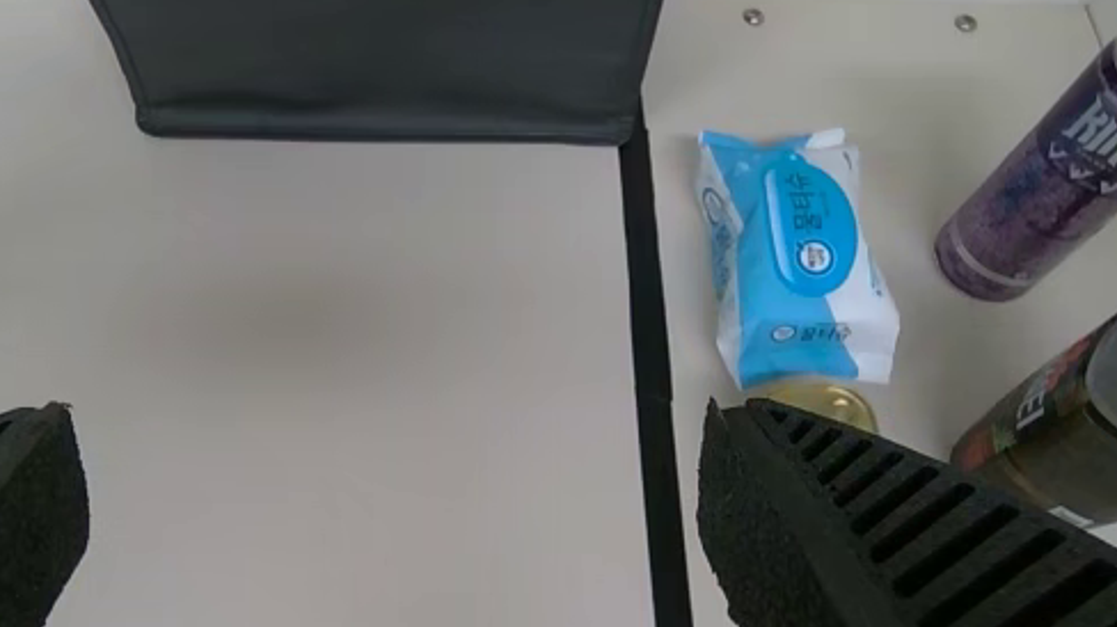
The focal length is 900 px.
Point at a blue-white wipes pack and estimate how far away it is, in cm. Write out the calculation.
Location: (804, 296)
Edges: (712, 268), (866, 247)
Span in pixels = √((866 - 712)² + (268 - 247)²) = 155 px
Actual span ≈ 7.7 cm
Depth = focal length × actual span / span in pixels = 900 × 7.7 / 155 = 44.7 cm
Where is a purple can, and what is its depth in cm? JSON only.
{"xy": [1108, 140], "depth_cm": 38.5}
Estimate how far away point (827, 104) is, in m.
0.561
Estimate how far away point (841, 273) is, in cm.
44.6
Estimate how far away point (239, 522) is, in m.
0.443
